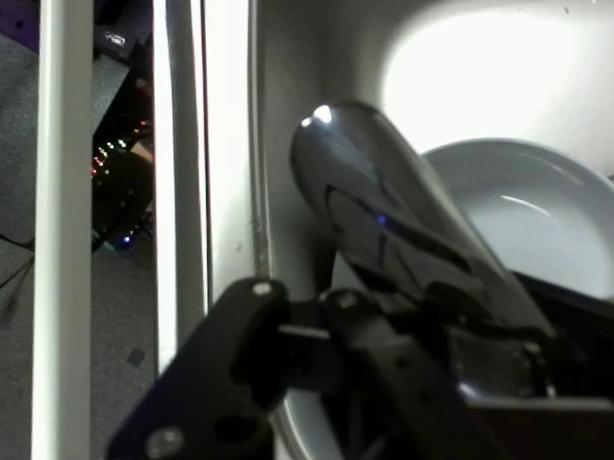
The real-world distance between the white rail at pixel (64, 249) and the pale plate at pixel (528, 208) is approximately 10.9 inches.
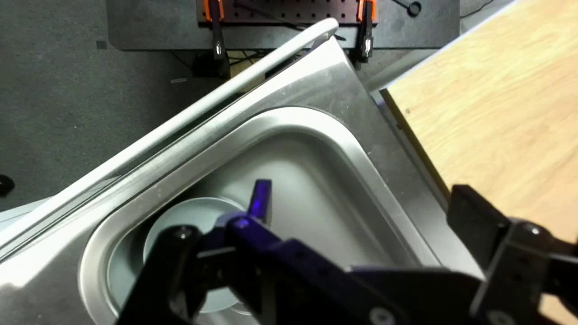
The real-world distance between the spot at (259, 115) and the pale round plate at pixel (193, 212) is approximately 8.5 inches.
